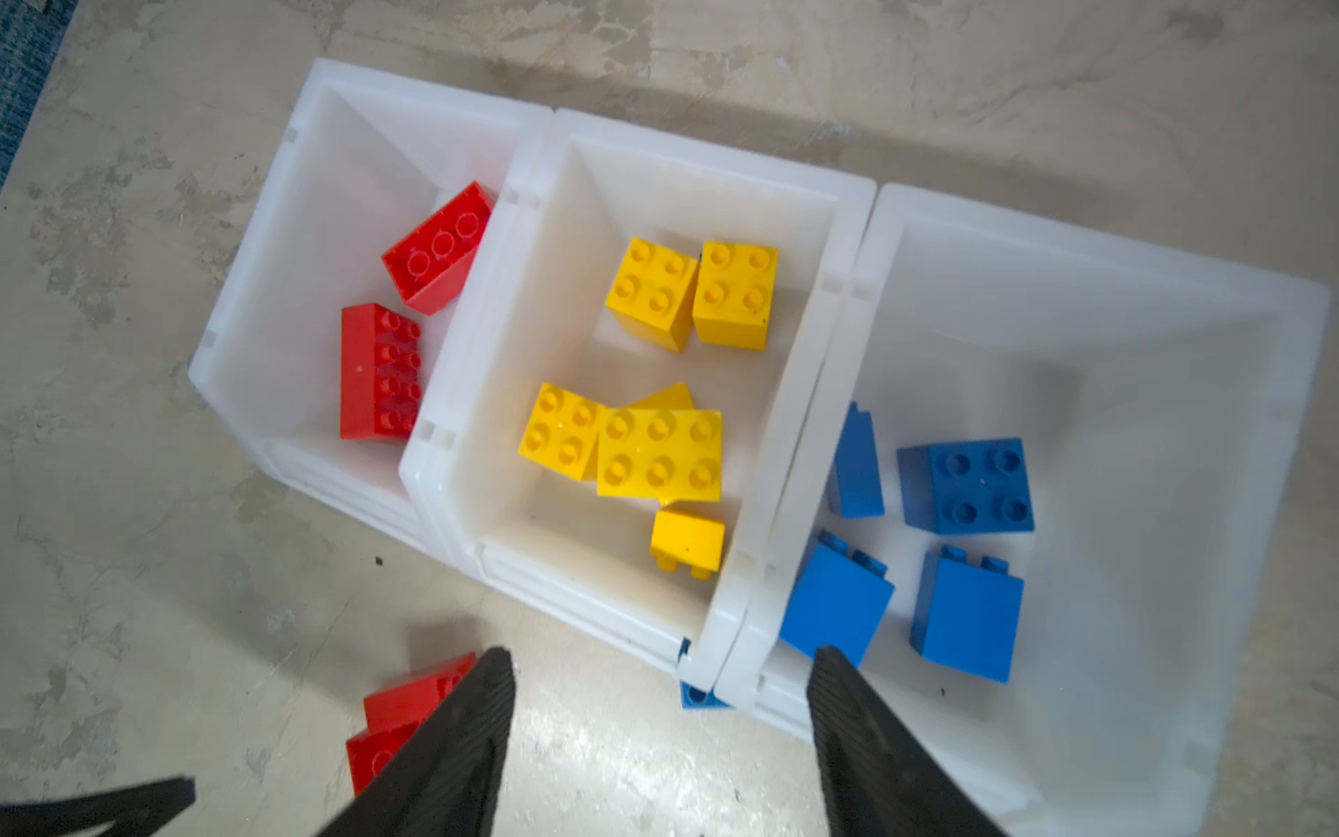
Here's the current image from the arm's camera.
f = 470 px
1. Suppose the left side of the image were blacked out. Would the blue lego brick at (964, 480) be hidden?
no
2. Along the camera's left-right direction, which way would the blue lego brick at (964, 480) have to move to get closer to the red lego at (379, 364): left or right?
left
